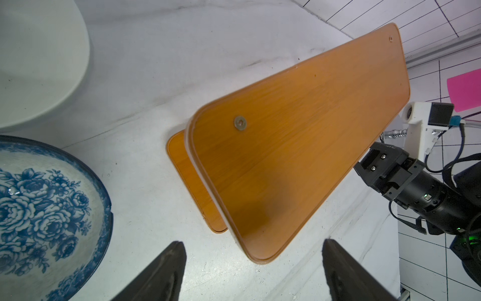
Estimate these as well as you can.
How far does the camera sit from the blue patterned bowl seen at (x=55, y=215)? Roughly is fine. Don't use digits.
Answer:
One hundred forty-nine millimetres
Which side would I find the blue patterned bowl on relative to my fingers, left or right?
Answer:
Left
